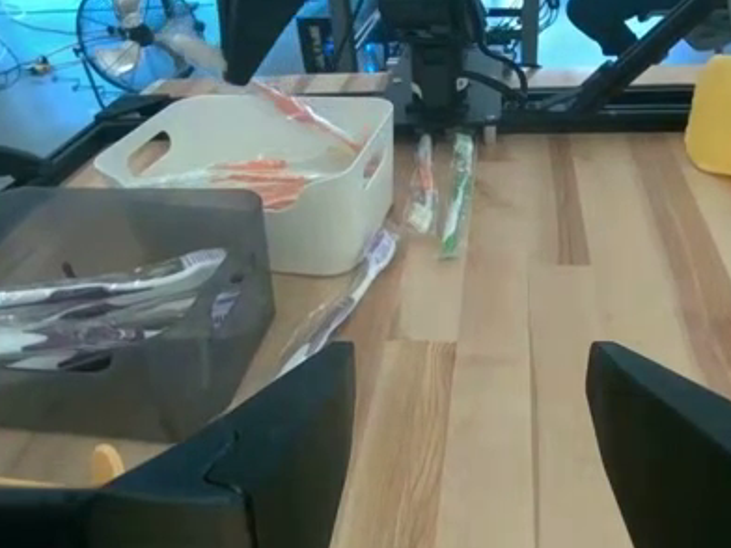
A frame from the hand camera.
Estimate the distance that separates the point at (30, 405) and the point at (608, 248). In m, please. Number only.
0.371
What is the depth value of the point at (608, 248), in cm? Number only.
41.8
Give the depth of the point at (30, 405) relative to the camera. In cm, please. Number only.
34.2
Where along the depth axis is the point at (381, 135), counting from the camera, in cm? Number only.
43.2
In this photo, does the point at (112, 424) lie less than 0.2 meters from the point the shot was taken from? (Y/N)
N.
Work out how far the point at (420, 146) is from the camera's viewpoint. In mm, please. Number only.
571
